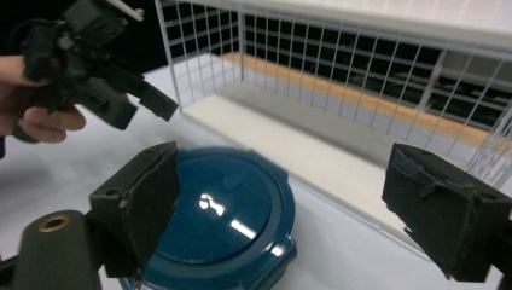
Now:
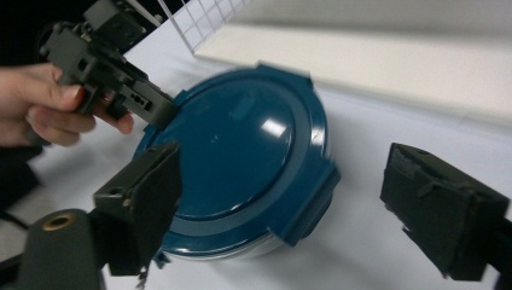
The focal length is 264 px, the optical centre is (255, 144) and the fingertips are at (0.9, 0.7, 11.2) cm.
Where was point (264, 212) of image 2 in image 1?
[234, 270]
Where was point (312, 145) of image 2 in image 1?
[281, 227]
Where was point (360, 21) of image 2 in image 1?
[322, 131]
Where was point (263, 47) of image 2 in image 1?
[243, 126]
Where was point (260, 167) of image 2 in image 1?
[238, 234]
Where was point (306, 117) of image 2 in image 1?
[279, 202]
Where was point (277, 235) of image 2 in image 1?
[243, 288]
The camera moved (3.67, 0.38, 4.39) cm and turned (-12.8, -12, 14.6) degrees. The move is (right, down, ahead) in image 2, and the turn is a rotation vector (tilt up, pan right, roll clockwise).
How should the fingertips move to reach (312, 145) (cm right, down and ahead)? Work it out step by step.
Match in image 1: (281, 227)
Lens distortion: small
Corrected for the turn = (281, 227) rotated by (12.8, 12, -14.6) degrees = (349, 152)
Parallax in x = 349 - 312 = 37 px
Pixels from centre = 349 - 255 = 94 px
Depth = (focal length * move right - pixels from centre * move ahead) / parallax = (264 * 3.67 - 94 * 4.39) / 37 = (968.88 - 412.66) / 37 = 556.22 / 37 = 15.0 cm
Right of the camera = (x - centre x) * depth / focal length = (312 - 255) * 15.0 / 264 = 3.2 cm
Down from the camera = (y - centre y) * depth / focal length = (145 - 144) * 15.0 / 264 = 0.1 cm
Offset = (right, down, depth) - fingertips = (3.2, 0.1, 15.0) - (0.9, 0.7, 11.2) = (2.3, -0.6, 3.8) cm
Between the fingers? no
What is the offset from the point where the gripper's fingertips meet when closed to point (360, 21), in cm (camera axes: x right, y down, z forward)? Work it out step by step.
Match in image 1: (322, 131)
Lens distortion: small
Corrected for the turn = (322, 131) rotated by (12.8, 12, -14.6) degrees = (375, 40)
Parallax in y = 40 - 21 = 19 px
Pixels from centre = 40 - 144 = -104 px
Depth = (focal length * move down - pixels from centre * move ahead) / parallax = (264 * 0.38 - (-104) * 4.39) / 19 = (100.32 - (-456.56)) / 19 = 556.88 / 19 = 29.3 cm
Right of the camera ≈ 11.8 cm
Down from the camera ≈ -13.9 cm
Offset = (right, down, depth) - fingertips = (11.8, -13.9, 29.3) - (0.9, 0.7, 11.2) = (10.9, -14.6, 18.1) cm
Between the fingers? no
